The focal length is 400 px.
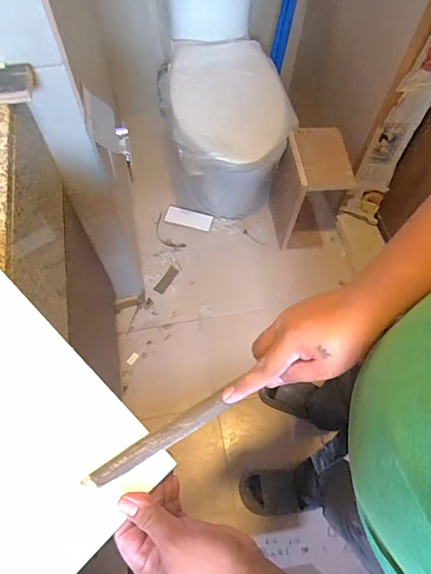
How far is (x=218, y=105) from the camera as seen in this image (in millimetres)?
1291

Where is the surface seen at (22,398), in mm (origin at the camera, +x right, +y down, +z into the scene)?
(-195, 112, 405)

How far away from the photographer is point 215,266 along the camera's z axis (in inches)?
60.19

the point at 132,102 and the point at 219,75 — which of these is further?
the point at 132,102

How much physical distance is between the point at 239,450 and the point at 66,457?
895 millimetres

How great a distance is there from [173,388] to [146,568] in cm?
103.0

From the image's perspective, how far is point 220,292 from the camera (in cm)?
148.2

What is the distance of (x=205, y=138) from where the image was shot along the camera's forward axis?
1.245 m

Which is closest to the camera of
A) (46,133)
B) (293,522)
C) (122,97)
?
(46,133)

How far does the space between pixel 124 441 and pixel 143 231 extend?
1.268 meters

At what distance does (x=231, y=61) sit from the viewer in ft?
4.439

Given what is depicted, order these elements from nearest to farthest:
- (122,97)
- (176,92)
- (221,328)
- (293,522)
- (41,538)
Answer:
(41,538) → (293,522) → (176,92) → (221,328) → (122,97)

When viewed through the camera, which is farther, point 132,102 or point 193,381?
point 132,102

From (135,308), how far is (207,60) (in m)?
0.877

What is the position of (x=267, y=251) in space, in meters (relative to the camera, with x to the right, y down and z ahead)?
(0.202, -0.137, 1.558)

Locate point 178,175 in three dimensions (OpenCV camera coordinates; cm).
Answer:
(-15.3, -46.4, 166.1)

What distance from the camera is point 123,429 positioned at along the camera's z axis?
0.385 meters

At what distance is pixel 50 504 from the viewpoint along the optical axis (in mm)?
372

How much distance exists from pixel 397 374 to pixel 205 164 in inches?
40.36

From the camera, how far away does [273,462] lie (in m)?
1.174

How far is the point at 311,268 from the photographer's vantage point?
5.087 ft

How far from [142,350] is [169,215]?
1.811 ft
